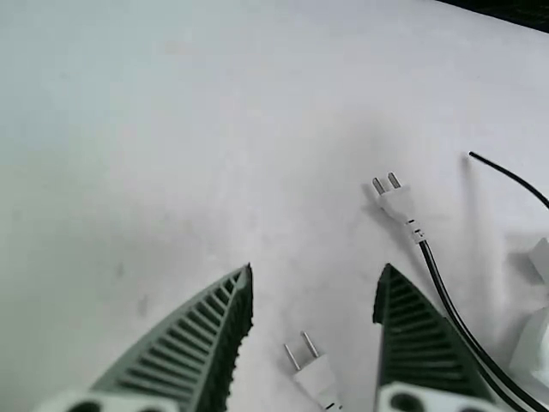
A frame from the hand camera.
[request] Along the viewing direction, how far away is the corded plug at [395, 200]?
[reply] 23.4 cm
[request] Does the camera see the small plug at [316, 378] at a greater distance than the surface at [506, 94]? Reply YES or NO.
[reply] NO
[request] The surface at [294, 266] or the surface at [481, 33]: which one is nearer the camera?
[reply] The surface at [294, 266]
[request] So is the surface at [358, 320] further from the camera than 30 cm, would you say? Reply YES or NO.
[reply] NO
[request] Is the surface at [498, 195] farther from the camera than the surface at [93, 342]? Reply YES or NO.
[reply] YES
[request] distance from camera to the surface at [336, 252]?
[reply] 22.3 cm
